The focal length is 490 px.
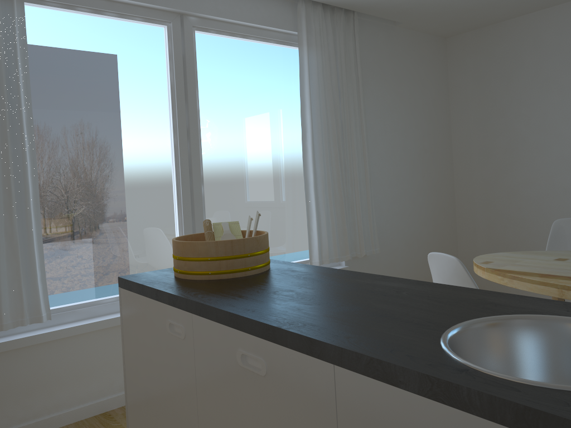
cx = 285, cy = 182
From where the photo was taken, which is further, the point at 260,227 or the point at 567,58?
the point at 567,58

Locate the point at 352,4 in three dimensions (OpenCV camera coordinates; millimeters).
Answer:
(550, -1462, 4036)

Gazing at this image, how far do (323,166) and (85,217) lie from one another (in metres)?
1.81

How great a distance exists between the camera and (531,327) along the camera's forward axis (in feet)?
3.59

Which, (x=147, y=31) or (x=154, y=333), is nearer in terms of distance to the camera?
(x=154, y=333)

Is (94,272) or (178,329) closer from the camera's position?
(178,329)

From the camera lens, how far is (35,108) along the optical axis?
2795 mm

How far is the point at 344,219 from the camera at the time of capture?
3.99 m

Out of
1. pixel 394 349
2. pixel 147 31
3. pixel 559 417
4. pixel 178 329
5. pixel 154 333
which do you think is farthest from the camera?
pixel 147 31

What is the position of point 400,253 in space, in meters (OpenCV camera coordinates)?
(1.07, 0.66, 4.63)

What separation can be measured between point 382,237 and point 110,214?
96.4 inches

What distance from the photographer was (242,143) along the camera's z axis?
367 centimetres

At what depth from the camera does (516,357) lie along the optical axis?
1.09 meters

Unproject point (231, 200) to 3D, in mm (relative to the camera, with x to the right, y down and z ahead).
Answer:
(-392, 127, 3591)

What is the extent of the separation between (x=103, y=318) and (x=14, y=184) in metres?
0.91

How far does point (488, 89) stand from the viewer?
193 inches

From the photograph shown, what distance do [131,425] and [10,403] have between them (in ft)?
3.69

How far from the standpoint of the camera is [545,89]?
447cm

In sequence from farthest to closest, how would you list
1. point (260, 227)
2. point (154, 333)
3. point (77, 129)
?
point (260, 227) → point (77, 129) → point (154, 333)

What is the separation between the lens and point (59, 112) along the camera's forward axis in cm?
288

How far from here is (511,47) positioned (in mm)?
4695

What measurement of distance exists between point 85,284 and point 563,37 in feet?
14.2

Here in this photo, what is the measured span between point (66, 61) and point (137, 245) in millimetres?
1189
